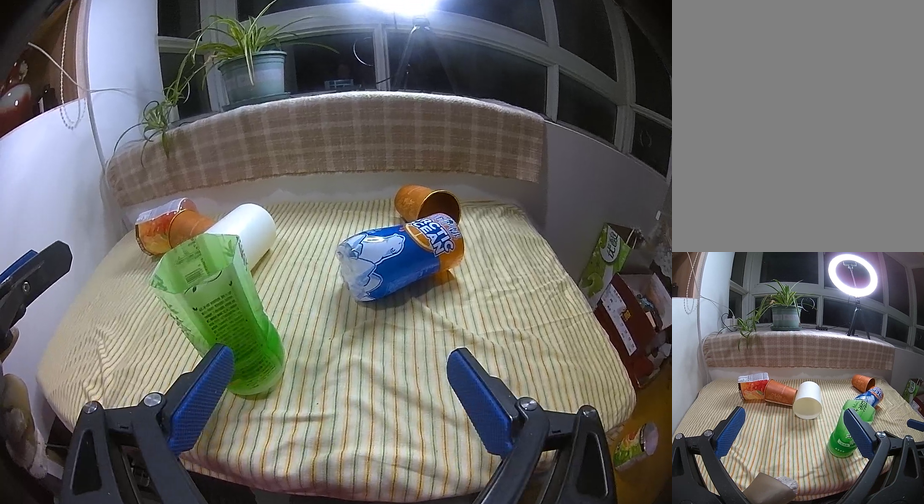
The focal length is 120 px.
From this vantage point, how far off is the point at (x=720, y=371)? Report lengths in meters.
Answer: approx. 0.451 m
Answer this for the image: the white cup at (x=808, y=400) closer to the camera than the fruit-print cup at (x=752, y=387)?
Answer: yes
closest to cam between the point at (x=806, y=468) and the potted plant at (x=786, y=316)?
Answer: the point at (x=806, y=468)
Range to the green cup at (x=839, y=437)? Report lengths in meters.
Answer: approx. 0.188 m
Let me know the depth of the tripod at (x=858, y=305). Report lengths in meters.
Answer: approx. 0.452 m
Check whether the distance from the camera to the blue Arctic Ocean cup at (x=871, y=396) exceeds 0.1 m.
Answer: yes
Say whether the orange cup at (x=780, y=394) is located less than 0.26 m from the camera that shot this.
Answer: no
